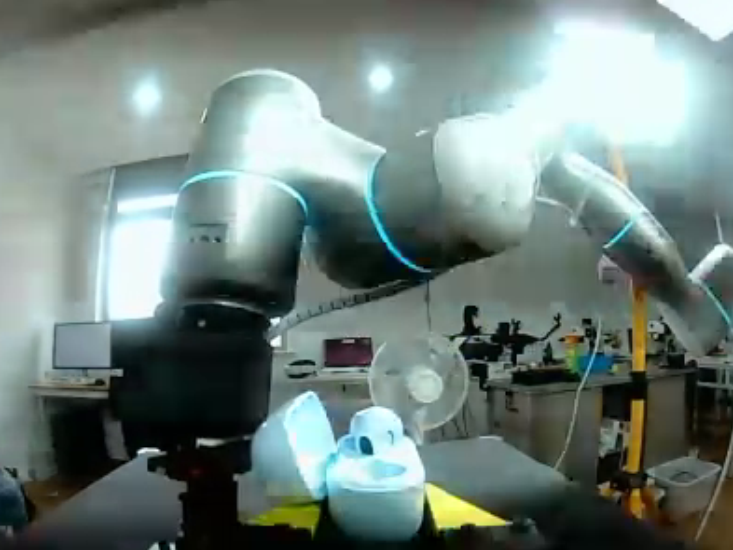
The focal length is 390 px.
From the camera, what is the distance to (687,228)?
3006 mm

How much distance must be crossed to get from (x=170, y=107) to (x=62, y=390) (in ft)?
6.393

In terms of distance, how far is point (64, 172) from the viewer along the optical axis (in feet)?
8.072

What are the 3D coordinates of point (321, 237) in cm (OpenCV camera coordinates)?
(-3.5, -3.0, 30.9)

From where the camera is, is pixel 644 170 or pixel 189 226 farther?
pixel 644 170

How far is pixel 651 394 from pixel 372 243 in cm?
192.2

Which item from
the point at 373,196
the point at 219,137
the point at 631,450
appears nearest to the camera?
the point at 219,137

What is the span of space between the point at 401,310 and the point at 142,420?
2581 millimetres

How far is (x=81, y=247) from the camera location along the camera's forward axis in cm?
258.5

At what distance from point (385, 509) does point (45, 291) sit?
319.7 centimetres

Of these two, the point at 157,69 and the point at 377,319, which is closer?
the point at 157,69

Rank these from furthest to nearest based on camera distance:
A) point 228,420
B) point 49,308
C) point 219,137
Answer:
point 49,308
point 219,137
point 228,420

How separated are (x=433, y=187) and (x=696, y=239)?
4.331 metres

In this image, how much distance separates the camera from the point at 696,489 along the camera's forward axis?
0.999 meters

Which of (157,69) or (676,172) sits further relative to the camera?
(676,172)

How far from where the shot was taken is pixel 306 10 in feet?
5.674

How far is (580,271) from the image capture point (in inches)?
112.80

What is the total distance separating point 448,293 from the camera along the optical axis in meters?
2.783

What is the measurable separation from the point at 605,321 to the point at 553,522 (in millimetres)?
3048

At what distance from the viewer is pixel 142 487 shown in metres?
0.427

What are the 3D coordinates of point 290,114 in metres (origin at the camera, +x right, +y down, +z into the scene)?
(-0.057, -0.123, 0.276)

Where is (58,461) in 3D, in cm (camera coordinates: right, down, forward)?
(-224.6, 121.1, 193.4)

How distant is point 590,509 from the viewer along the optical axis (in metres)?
0.317
